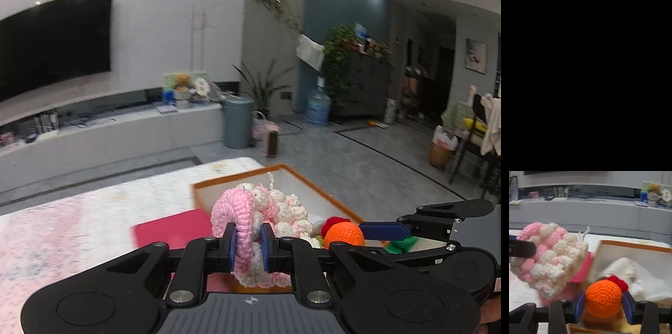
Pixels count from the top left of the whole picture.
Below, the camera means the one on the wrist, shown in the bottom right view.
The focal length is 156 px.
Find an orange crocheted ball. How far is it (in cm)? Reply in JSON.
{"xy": [603, 298], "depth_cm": 12.6}
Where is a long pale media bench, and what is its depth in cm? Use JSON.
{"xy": [575, 209], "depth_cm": 178.7}
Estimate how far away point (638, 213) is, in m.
1.720
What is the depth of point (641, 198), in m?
1.838
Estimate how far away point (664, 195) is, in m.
1.711
